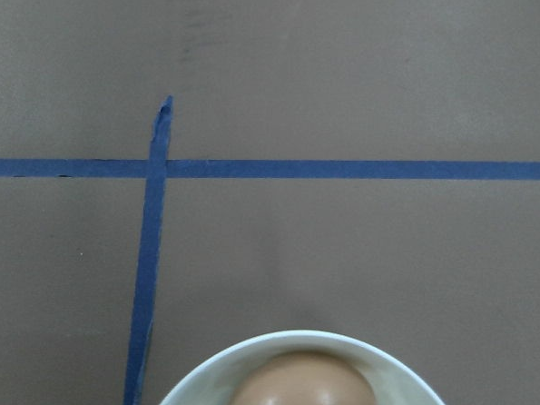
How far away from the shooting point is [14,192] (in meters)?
0.216

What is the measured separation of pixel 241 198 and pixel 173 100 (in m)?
0.068

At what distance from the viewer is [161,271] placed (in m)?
0.205

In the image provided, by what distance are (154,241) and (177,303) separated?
0.108 feet

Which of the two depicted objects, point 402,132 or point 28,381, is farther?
point 402,132

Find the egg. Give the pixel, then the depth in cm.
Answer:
(302, 388), 15.2 cm

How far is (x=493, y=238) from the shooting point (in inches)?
8.24

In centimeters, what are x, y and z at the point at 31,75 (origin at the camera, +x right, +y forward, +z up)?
(-13.3, 23.5, 7.0)

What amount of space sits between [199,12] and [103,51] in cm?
5.9

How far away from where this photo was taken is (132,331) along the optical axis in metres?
0.197

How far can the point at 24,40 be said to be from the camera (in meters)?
0.242

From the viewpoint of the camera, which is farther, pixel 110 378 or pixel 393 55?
pixel 393 55

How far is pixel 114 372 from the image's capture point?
0.192 m

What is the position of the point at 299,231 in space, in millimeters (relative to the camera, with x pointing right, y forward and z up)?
(14, 211, -14)

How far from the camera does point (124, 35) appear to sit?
24.3 centimetres

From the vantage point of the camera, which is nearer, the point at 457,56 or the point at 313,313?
the point at 313,313

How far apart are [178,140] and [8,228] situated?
0.311ft

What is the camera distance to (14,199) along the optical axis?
0.215 metres
